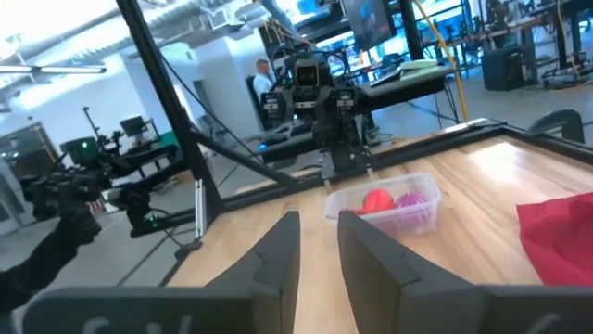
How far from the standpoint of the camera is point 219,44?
5726 millimetres

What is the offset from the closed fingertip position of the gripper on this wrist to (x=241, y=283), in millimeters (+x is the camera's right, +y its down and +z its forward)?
(-21, 4, -51)

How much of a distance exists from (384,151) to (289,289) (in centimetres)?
76.2

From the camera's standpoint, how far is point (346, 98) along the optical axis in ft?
1.90

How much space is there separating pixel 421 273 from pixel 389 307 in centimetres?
1.1

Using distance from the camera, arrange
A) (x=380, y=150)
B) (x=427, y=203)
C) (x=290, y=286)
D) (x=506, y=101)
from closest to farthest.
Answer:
(x=290, y=286), (x=427, y=203), (x=380, y=150), (x=506, y=101)

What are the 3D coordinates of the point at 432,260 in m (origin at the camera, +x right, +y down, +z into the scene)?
(0.176, 0.115, 0.378)

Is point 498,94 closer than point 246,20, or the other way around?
point 498,94

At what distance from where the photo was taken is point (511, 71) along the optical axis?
4.42 meters

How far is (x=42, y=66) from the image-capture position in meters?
5.20

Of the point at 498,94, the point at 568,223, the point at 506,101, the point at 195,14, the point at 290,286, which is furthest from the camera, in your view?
the point at 195,14

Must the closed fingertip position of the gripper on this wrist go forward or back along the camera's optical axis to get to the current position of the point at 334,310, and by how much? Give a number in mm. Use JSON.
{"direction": "forward", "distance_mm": 244}

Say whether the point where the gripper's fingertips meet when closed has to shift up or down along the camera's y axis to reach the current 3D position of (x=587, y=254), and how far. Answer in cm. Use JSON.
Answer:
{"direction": "down", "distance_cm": 6.0}

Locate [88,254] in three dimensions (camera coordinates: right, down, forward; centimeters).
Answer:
(-240.1, 99.6, 347.8)

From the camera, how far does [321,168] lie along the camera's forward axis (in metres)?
0.82

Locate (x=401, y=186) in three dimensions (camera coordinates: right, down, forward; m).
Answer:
(0.187, 0.030, 0.519)

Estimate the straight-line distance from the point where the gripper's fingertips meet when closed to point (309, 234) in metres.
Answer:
0.45

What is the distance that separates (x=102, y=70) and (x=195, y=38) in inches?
69.82

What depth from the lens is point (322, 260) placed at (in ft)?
1.50

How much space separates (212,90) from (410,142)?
5500mm

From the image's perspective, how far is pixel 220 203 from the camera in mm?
815

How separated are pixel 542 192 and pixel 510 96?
15.256 ft

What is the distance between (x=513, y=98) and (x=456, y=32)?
1655 millimetres

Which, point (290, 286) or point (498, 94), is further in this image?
point (498, 94)

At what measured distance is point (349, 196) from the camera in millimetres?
544

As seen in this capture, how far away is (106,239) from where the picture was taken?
3.80 m

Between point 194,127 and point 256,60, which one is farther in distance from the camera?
point 256,60
